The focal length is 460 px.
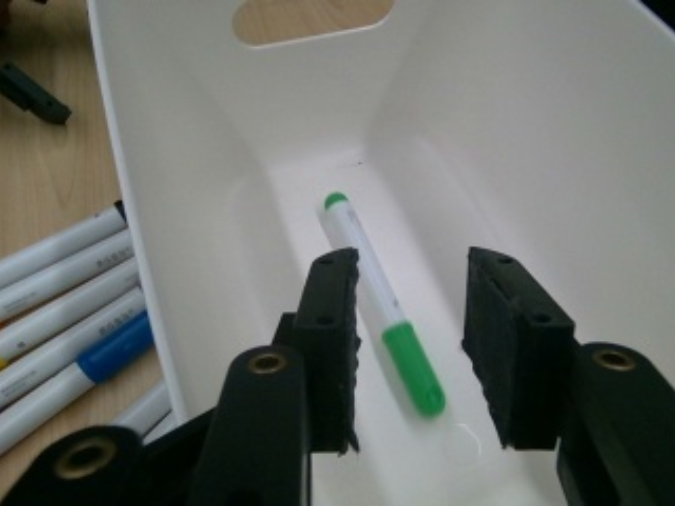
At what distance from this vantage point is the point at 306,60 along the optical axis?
0.795ft

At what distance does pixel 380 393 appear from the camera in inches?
9.14

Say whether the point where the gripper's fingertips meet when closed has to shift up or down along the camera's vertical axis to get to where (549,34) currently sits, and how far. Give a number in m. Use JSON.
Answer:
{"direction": "up", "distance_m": 0.103}

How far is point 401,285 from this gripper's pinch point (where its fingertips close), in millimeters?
147

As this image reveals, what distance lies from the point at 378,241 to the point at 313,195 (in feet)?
0.169

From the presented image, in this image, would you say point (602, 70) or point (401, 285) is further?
point (401, 285)

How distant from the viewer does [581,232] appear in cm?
21.2

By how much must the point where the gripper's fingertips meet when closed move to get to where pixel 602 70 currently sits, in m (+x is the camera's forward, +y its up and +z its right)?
(0.065, 0.080, 0.089)

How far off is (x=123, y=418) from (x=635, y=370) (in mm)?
212

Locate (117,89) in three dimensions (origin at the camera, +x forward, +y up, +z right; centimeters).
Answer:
(14.0, 4.8, -6.5)

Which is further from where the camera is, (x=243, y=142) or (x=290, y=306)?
(x=243, y=142)

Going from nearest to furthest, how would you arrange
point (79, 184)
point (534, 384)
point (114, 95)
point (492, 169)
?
point (534, 384) → point (114, 95) → point (492, 169) → point (79, 184)

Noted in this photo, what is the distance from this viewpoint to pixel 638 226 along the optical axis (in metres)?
0.181

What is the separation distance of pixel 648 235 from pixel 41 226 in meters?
0.314

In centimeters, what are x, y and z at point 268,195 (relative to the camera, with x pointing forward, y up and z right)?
(28.4, 3.5, -4.1)

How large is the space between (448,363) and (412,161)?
133mm

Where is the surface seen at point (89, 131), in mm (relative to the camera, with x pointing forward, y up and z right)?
(315, 80, -163)

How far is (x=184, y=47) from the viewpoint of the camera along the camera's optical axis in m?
0.212

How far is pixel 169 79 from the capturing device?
0.690ft

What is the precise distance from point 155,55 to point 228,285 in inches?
4.68

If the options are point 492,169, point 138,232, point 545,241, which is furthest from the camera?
point 492,169

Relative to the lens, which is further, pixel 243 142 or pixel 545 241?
pixel 243 142

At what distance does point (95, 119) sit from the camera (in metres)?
0.321

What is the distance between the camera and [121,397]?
230 mm

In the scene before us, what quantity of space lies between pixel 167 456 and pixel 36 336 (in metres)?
0.211

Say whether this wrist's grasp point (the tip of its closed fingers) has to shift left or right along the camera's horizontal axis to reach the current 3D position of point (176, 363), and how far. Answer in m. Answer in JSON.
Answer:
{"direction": "left", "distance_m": 0.048}

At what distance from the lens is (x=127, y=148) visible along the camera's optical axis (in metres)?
0.129
